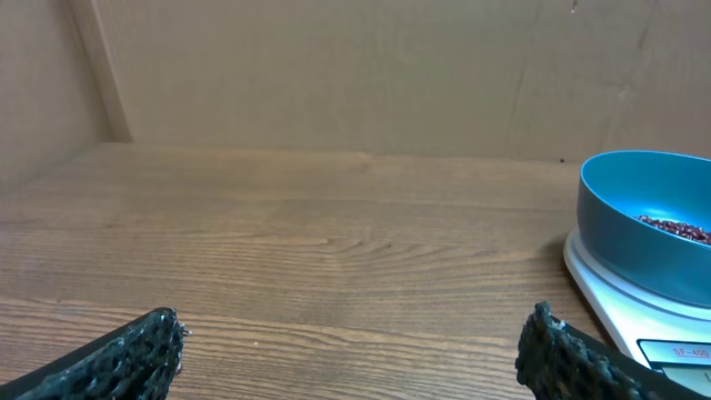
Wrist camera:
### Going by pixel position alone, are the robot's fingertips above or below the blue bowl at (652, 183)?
The robot's fingertips appear below the blue bowl at (652, 183) in the image.

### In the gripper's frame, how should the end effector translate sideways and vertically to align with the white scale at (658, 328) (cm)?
It's 22.8 cm right and 13.3 cm down in the gripper's frame.

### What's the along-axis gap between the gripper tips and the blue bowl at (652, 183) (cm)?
25.9 cm from the fingertips.

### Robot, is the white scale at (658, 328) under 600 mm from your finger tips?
yes

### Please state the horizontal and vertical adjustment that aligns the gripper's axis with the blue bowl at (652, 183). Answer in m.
To center the blue bowl at (652, 183) on the tool axis, the gripper moves 0.297 m right and 0.070 m down.

